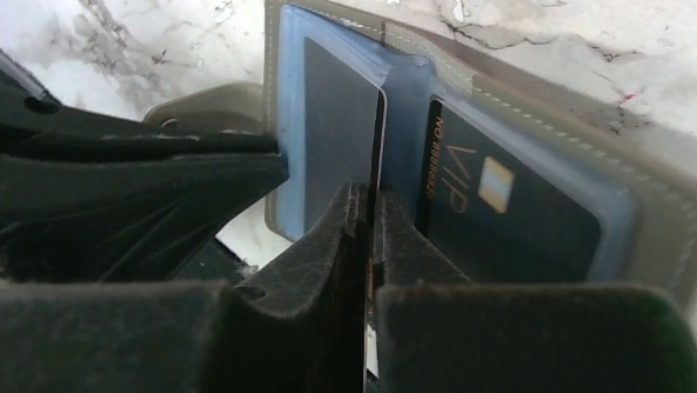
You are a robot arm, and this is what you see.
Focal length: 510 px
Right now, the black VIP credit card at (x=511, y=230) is 4.0 cm from the gripper tips.
